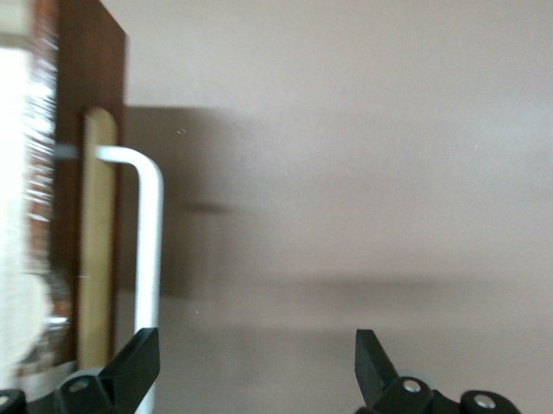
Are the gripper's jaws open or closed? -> Open
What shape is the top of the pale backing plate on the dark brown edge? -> The top of the plate is rounded.
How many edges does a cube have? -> Twelve
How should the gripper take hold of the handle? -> Close the jaws around its straight upright section, then pull gently and steadily.
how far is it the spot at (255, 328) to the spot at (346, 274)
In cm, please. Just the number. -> 10.2
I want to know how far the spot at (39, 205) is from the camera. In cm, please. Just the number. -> 15.7
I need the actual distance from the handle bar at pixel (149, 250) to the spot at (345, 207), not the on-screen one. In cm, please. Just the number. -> 18.8
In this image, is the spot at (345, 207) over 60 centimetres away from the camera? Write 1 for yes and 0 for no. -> 0
